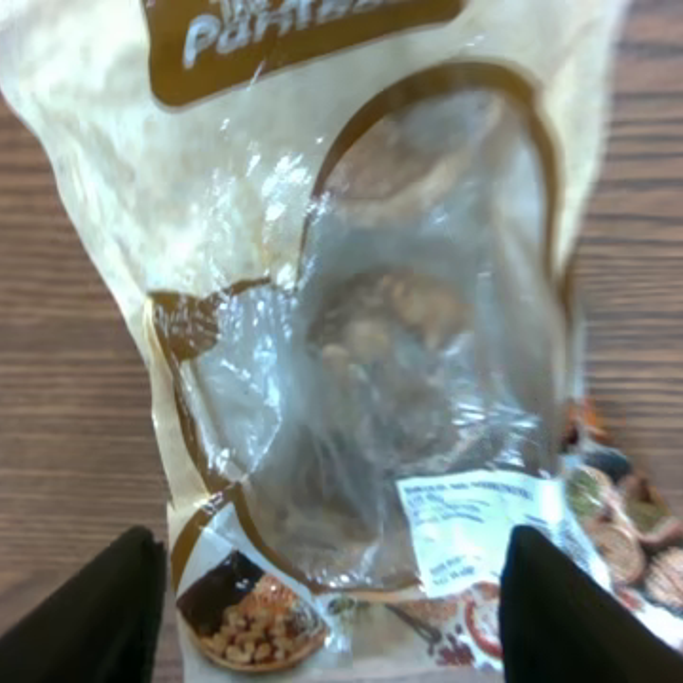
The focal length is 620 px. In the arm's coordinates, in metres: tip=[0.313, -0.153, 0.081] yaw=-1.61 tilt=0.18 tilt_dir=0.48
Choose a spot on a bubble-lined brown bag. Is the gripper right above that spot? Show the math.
Bubble-lined brown bag: at (325, 154)
Spot straight below the gripper: (349, 368)
Error right in the picture ≈ -0.006 m
Error up in the picture ≈ 0.060 m
Picture right, in the arm's axes = (cos(yaw), sin(yaw)) = (cos(-1.61), sin(-1.61)) = (-0.039, -0.999)
Picture up, in the arm's axes = (-sin(yaw), cos(yaw)) = (0.999, -0.039)
Move = error right · picture right + error up · picture up = -0.006 · (-0.039, -0.999) + 0.060 · (0.999, -0.039) = (0.060, 0.004) m
Target = tip + move = (0.313, -0.153) + (0.060, 0.004) = (0.373, -0.149) m
Distance to move = √(0.060² + 0.004²) = 0.060 m
Lined up (within 0.02 m)? 0.060 ≥ 0.02, so no
